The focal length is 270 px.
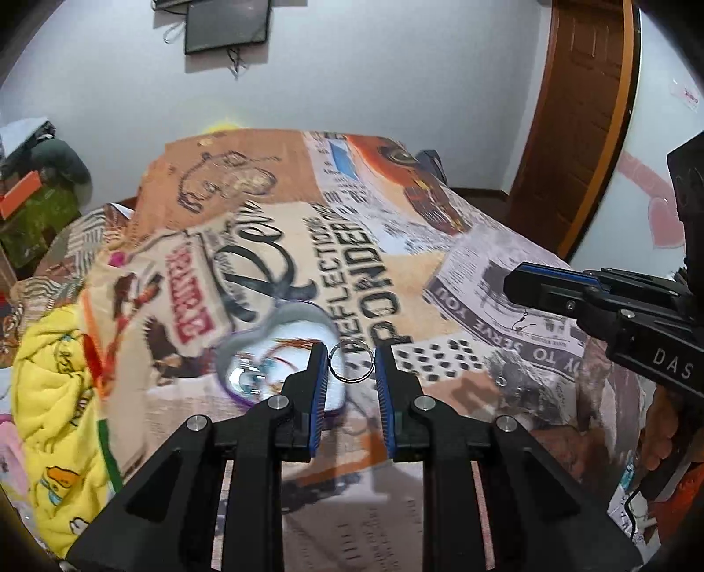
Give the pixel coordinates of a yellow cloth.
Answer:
(57, 378)

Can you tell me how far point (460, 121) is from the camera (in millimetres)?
1466

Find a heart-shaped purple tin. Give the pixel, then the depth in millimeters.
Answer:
[286, 317], 216 millimeters

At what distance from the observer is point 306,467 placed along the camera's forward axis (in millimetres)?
150

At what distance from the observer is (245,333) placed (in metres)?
0.20

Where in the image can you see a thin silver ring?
(352, 362)

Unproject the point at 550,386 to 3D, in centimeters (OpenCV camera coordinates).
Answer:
(20.2, 10.6, 20.8)

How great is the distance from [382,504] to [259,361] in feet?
0.45

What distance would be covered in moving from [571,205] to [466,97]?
3.373ft

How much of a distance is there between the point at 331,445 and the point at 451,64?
185.1 centimetres

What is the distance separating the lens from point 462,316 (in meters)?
0.29

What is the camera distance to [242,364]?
180 millimetres

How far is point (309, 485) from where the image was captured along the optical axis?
140 mm

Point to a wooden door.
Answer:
(585,110)

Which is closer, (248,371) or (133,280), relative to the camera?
(248,371)

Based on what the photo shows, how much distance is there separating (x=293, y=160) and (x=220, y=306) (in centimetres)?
49.9

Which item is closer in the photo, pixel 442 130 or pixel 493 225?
pixel 493 225

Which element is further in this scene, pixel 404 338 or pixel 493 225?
pixel 493 225

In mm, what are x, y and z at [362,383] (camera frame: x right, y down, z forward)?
(8, 82, 213)

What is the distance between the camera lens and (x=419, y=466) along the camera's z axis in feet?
0.53

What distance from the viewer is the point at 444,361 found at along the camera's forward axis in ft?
0.80
